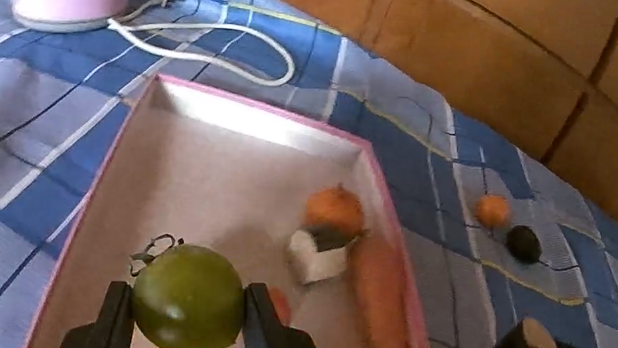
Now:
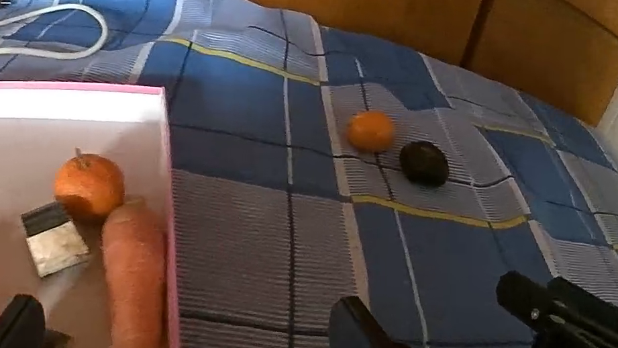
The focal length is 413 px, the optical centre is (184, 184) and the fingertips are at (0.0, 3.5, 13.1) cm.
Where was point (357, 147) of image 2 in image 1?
[481, 221]
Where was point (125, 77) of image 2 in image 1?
[319, 117]
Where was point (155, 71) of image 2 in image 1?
[339, 118]
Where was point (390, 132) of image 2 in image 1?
[505, 214]
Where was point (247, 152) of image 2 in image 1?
[412, 207]
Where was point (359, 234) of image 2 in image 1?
[487, 289]
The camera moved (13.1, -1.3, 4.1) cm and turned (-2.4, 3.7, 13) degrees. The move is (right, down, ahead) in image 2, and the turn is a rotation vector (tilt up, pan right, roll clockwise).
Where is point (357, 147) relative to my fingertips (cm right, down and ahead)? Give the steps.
In image 1: (481, 221)
Lens distortion: too large to triangulate
Estimated depth ≈ 30.8 cm
Right of the camera ≈ 13.7 cm
Down from the camera ≈ -3.0 cm
Offset = (right, down, depth) - fingertips = (13.7, -3.0, 30.8) - (0.0, 3.5, 13.1) = (13.7, -6.5, 17.7) cm
Is that point where the fingertips would close? no
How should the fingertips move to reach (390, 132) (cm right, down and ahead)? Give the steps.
In image 1: (505, 214)
Lens distortion: too large to triangulate
Estimated depth ≈ 29.2 cm
Right of the camera ≈ 16.0 cm
Down from the camera ≈ -4.1 cm
Offset = (right, down, depth) - fingertips = (16.0, -4.1, 29.2) - (0.0, 3.5, 13.1) = (16.0, -7.6, 16.1) cm
Is that point where the fingertips would close? no
